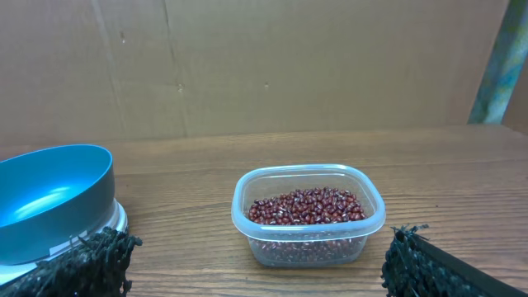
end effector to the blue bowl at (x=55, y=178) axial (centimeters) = 24.1
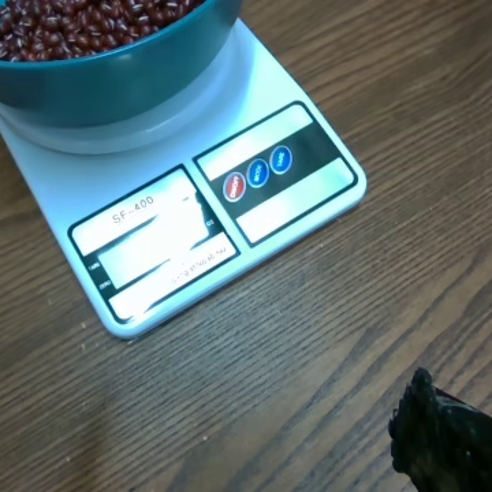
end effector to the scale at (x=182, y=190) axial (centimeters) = 14.5
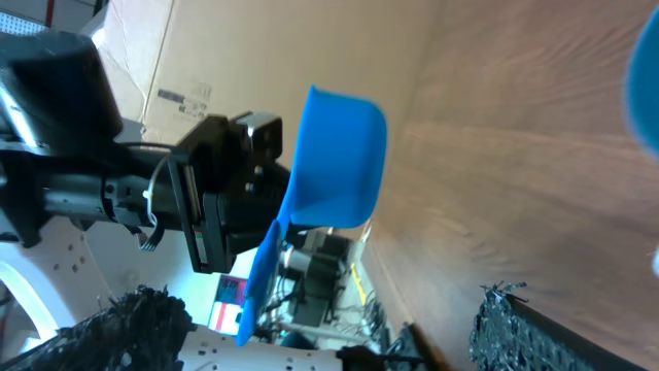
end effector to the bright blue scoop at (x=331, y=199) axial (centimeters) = 8.6
